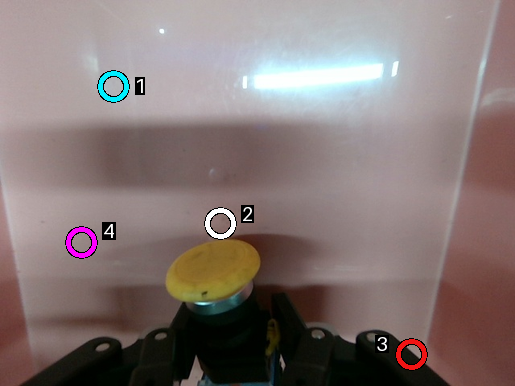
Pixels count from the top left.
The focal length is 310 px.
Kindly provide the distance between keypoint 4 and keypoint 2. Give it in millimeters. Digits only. 76
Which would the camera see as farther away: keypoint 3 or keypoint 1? keypoint 1
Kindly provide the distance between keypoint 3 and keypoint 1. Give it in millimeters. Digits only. 161
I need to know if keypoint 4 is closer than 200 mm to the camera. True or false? True.
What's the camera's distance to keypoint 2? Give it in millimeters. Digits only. 156
